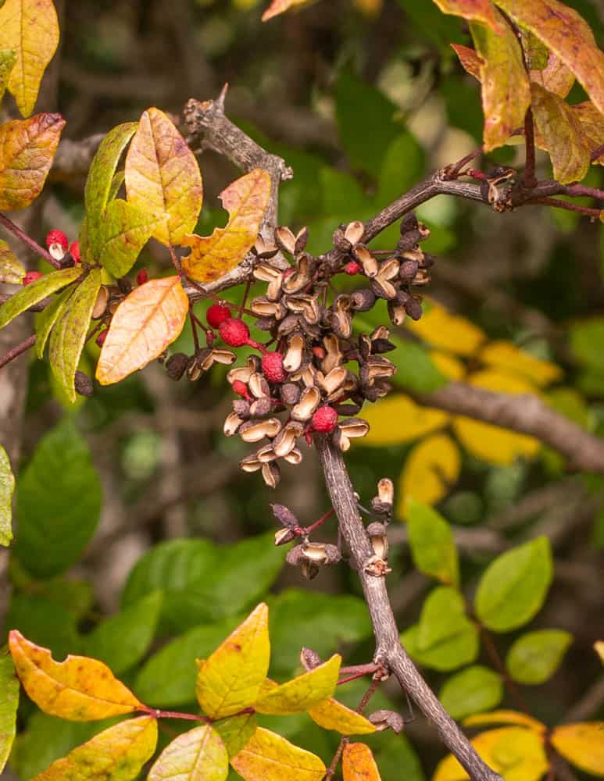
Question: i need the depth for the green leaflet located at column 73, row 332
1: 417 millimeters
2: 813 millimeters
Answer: 1

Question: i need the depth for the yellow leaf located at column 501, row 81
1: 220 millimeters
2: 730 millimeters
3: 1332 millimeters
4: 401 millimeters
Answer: 4

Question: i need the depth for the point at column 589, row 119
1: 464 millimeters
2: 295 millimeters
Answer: 1

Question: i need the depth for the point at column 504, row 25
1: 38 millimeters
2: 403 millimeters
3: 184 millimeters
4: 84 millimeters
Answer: 2

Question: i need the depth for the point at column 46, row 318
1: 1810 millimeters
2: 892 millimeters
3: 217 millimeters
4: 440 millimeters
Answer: 4

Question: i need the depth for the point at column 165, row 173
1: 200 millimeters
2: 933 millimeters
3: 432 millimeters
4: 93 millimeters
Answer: 3

